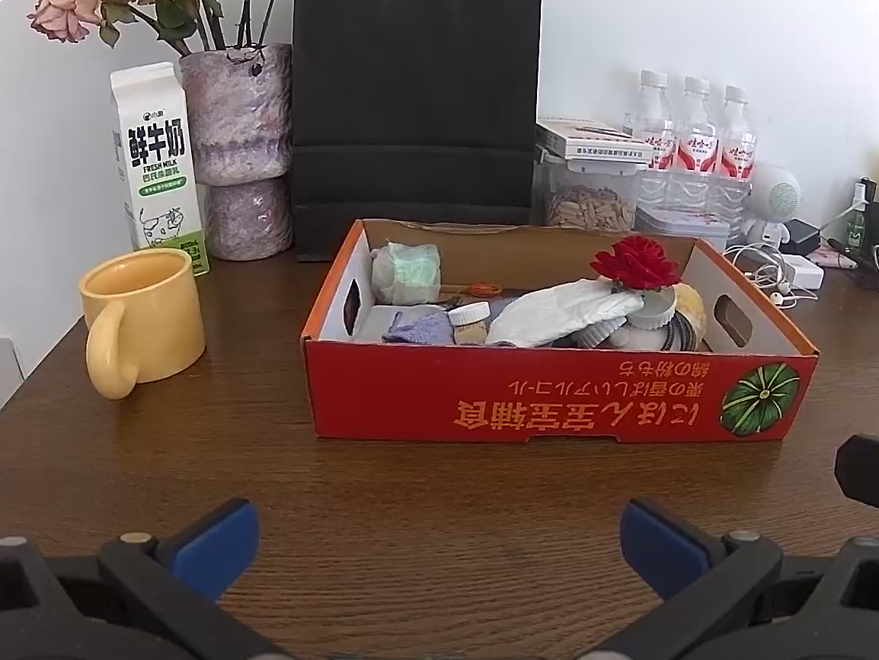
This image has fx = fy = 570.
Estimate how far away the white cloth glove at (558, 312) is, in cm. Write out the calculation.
True span ≈ 9.9 cm
Edges: (487, 334), (626, 292)
Apparent span = √((626 - 487)² + (334 - 292)²) = 145 px
Distance from the camera = focal length · true span / apparent span = 570 · 9.9 / 145 = 38.9 cm
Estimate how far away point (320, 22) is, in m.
0.495
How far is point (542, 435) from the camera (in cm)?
34.8
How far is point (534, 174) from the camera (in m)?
0.616
